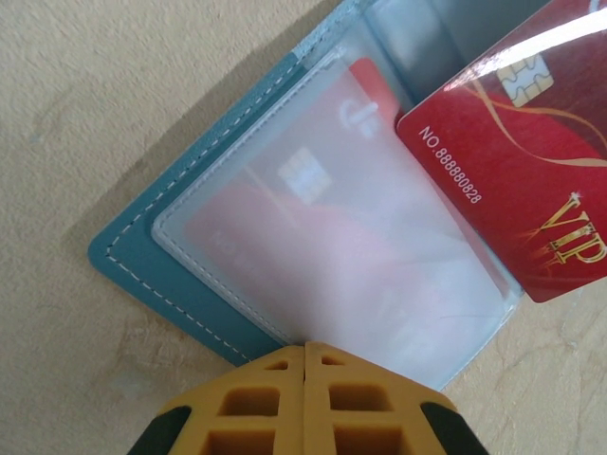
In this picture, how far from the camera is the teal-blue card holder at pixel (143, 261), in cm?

about 7.7 centimeters

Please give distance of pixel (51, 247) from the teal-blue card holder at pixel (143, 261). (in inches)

about 0.7 inches

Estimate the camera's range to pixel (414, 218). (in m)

about 0.095 meters

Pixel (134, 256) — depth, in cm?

about 7.7 centimeters

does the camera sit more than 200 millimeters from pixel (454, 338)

no

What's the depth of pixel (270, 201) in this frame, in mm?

about 82 millimeters

